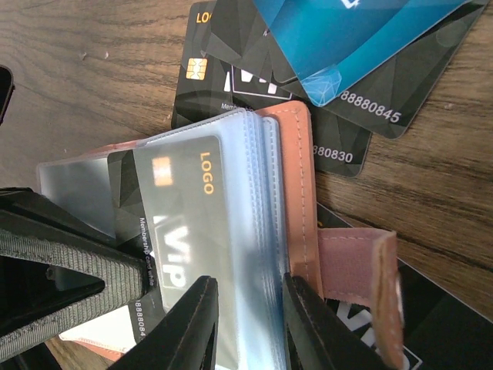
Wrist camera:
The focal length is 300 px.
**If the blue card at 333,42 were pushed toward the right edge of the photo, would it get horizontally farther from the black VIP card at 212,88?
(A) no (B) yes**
B

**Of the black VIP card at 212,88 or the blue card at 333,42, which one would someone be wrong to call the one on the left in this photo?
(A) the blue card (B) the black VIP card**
A

